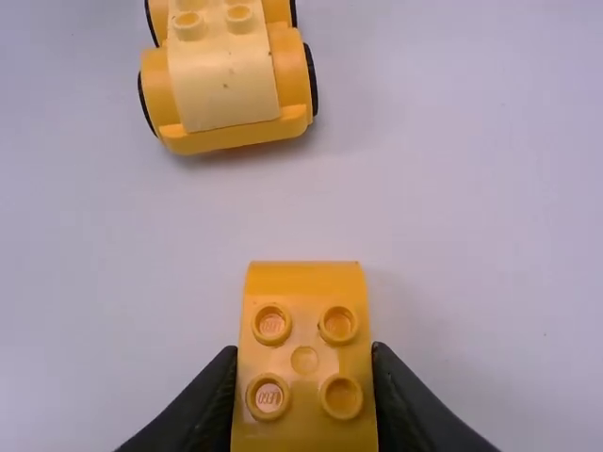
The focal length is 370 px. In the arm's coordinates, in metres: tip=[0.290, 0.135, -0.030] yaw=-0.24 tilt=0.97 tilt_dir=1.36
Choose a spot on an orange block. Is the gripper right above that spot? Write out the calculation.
Orange block: pixel (303, 283)
Going straight down, the gripper lands at: (305, 365)
Offset right in the image ≈ 0.000 m
Offset up in the image ≈ 0.017 m
Image right, in the arm's axes = (cos(yaw), sin(yaw)) = (cos(-0.24), sin(-0.24)) = (0.971, -0.238)
Image up, in the arm's axes = (-sin(yaw), cos(yaw)) = (0.238, 0.971)
Move = offset right × image right + offset up × image up = 0.000 × (0.971, -0.238) + 0.017 × (0.238, 0.971) = (0.004, 0.017) m
New position = tip + move = (0.290, 0.135) + (0.004, 0.017) = (0.294, 0.152) m
Length of the move = √(0.004² + 0.017²) = 0.017 m
Lined up (within 0.02 m)? 0.017 < 0.02, so yes
